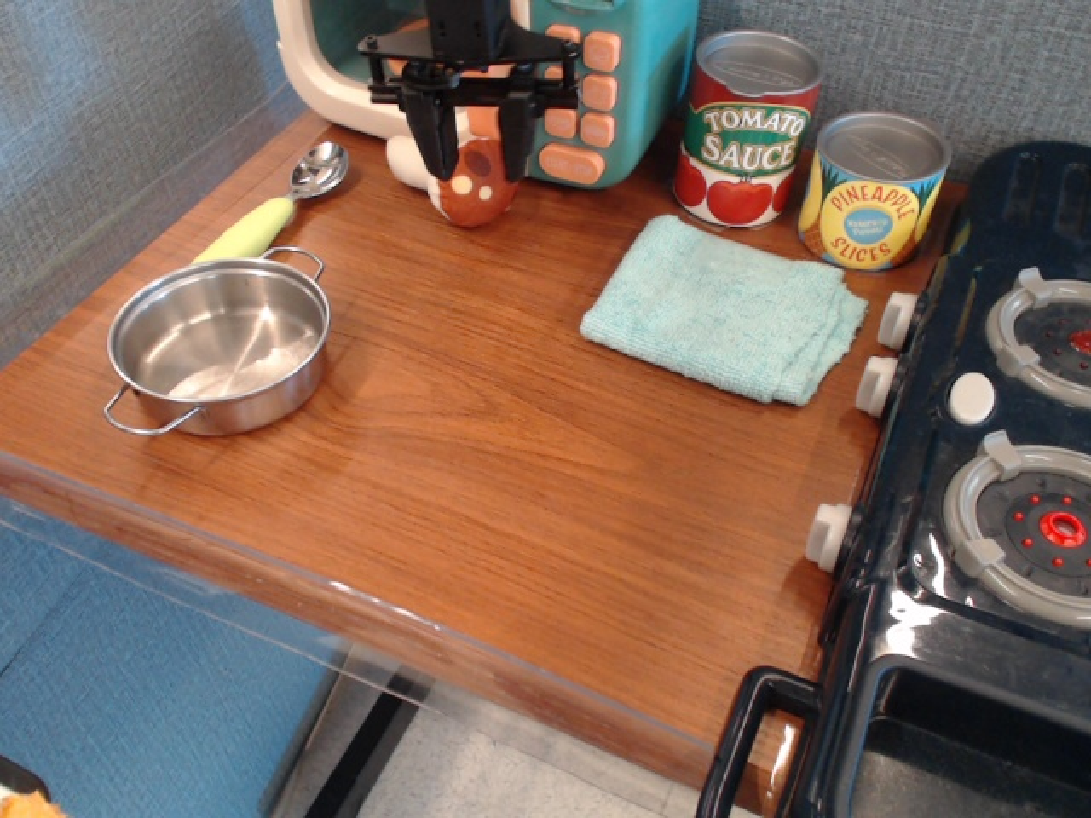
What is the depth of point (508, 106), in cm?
47.6
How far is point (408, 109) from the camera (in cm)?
48.1
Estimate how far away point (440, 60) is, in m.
0.46
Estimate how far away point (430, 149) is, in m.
0.50
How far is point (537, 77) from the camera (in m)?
0.47
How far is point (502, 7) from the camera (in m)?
0.46
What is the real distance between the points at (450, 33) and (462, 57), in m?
0.01
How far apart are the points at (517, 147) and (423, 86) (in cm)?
5.1
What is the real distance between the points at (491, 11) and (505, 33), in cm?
3.1
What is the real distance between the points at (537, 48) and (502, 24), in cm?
1.9
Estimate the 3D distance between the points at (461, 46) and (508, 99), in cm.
3.6
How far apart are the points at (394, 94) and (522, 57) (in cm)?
6.7
